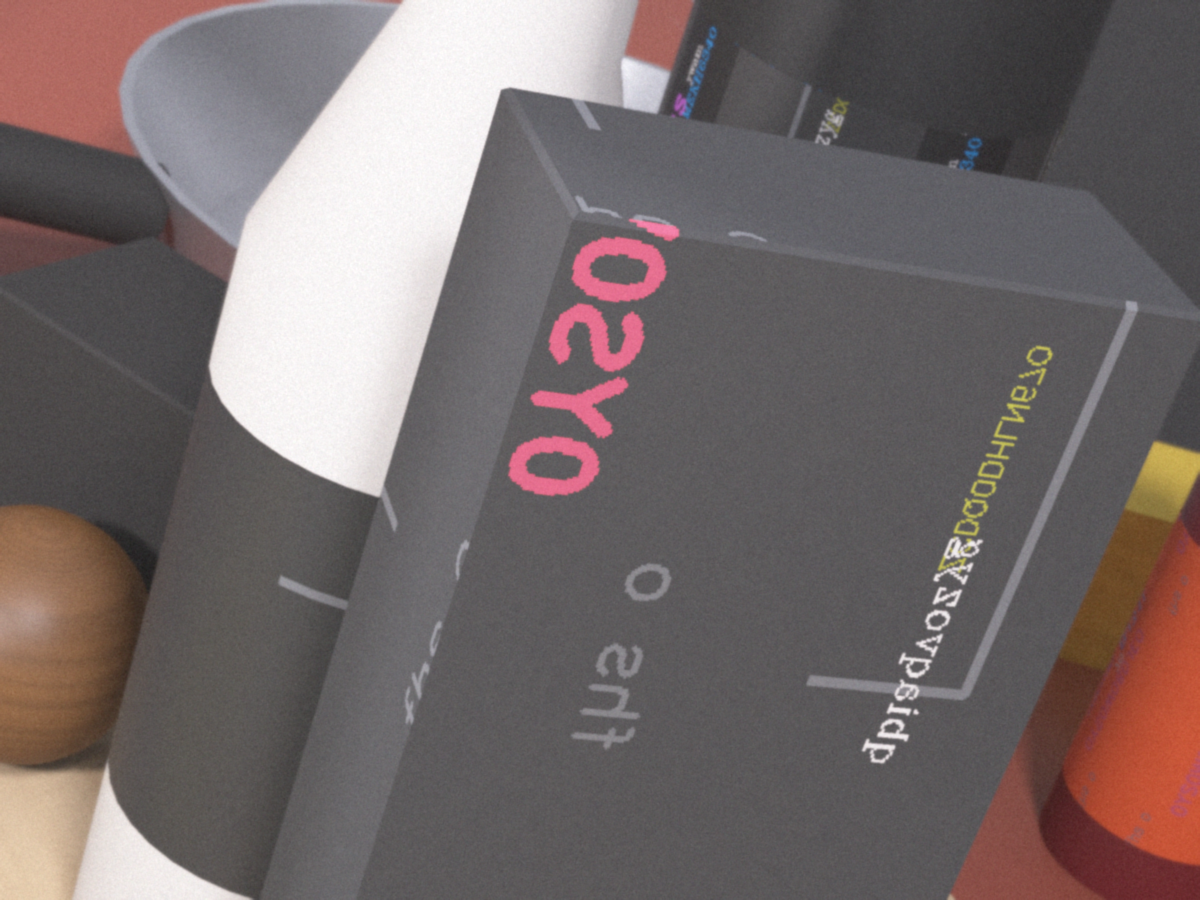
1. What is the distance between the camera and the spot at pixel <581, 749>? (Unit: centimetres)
about 33.0 centimetres
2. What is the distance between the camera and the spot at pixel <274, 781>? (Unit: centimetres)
about 39.5 centimetres
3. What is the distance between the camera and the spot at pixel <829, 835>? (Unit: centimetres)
about 34.9 centimetres
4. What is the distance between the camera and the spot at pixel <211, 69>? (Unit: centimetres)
about 71.9 centimetres
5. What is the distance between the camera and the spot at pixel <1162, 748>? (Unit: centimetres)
about 53.7 centimetres
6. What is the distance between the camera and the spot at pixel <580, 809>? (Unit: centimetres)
about 33.6 centimetres
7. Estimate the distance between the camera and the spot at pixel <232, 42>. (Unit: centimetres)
about 72.8 centimetres
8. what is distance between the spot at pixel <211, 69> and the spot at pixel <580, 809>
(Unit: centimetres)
about 42.5 centimetres
